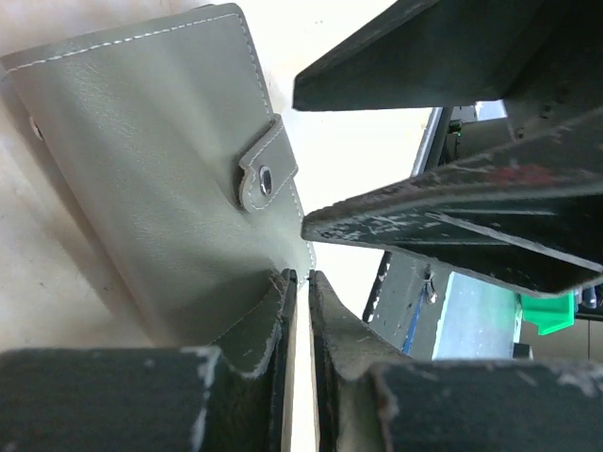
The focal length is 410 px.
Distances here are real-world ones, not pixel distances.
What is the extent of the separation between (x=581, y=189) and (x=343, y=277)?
6.31 inches

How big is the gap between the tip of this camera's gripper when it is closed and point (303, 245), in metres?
0.018

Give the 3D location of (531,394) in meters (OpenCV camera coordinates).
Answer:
(0.019, 0.014, 0.033)

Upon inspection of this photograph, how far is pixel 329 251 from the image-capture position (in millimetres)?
215

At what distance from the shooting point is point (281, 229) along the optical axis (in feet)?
0.490

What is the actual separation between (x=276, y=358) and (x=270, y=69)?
0.128m

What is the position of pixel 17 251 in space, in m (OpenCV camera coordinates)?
(-0.068, 0.006, 0.097)

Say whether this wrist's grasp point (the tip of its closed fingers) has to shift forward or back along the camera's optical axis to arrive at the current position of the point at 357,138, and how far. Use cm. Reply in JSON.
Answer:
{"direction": "forward", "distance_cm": 9.1}

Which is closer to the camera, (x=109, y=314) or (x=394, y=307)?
(x=109, y=314)

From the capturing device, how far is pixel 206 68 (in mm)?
118

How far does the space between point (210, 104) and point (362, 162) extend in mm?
141

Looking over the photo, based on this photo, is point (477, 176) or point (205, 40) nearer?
point (477, 176)

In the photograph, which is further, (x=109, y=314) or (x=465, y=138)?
(x=465, y=138)

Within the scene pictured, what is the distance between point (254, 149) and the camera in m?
0.134

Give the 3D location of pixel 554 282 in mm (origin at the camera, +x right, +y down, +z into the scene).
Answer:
(74, 17, 118)

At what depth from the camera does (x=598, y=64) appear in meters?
0.110

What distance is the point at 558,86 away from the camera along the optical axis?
12.4 cm

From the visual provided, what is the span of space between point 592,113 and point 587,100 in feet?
0.157

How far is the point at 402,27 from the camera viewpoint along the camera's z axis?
0.116 metres

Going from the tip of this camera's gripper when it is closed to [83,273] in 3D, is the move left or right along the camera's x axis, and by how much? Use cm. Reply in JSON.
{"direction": "left", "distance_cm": 6.0}

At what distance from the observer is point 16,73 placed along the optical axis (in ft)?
0.280

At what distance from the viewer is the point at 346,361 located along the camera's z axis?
73 millimetres

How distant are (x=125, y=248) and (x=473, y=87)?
4.88 inches

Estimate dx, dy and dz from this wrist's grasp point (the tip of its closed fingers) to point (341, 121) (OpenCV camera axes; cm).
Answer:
(2.2, -7.7, 7.6)

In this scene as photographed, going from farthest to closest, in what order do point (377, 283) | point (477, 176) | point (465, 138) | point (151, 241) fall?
point (465, 138), point (377, 283), point (151, 241), point (477, 176)

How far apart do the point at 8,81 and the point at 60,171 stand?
0.023m

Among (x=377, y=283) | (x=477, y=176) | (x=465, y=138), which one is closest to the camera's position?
(x=477, y=176)
